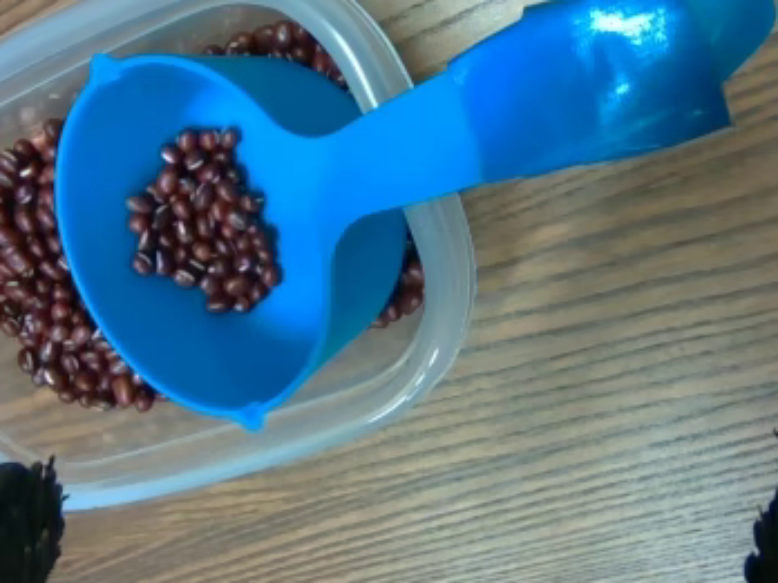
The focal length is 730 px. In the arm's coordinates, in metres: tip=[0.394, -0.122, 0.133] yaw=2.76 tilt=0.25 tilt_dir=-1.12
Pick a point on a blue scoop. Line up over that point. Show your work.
Blue scoop: at (591, 85)
Going straight down, the gripper lands at: (478, 316)
Error right in the image: about 0.020 m
Error up in the image: about 0.052 m
Image right, in the arm's axes = (cos(yaw), sin(yaw)) = (cos(2.76), sin(2.76)) = (-0.928, 0.372)
Image up, in the arm's axes = (-sin(yaw), cos(yaw)) = (-0.372, -0.928)
Move = error right * image right + error up * image up = 0.020 * (-0.928, 0.372) + 0.052 * (-0.372, -0.928) = (-0.038, -0.041) m
Goal = tip + move = (0.394, -0.122) + (-0.038, -0.041) = (0.356, -0.163) m
Length of the move = sqrt((-0.038)^2 + (-0.041)^2) = 0.056 m
Lined up to begin with (within 0.02 m)? 0.056 >= 0.02, so no
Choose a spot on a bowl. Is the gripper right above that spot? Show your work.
Bowl: at (135, 456)
Going straight down, the gripper lands at: (478, 316)
Error right in the image: about -0.093 m
Error up in the image: about -0.050 m
Image right, in the arm's axes = (cos(yaw), sin(yaw)) = (cos(2.76), sin(2.76)) = (-0.928, 0.372)
Image up, in the arm's axes = (-sin(yaw), cos(yaw)) = (-0.372, -0.928)
Move = error right * image right + error up * image up = -0.093 * (-0.928, 0.372) + (-0.050) * (-0.372, -0.928) = (0.105, 0.012) m
Goal = tip + move = (0.394, -0.122) + (0.105, 0.012) = (0.499, -0.110) m
Length of the move = sqrt(0.105^2 + 0.012^2) = 0.106 m
Lined up (within 0.02 m)? 0.106 >= 0.02, so no
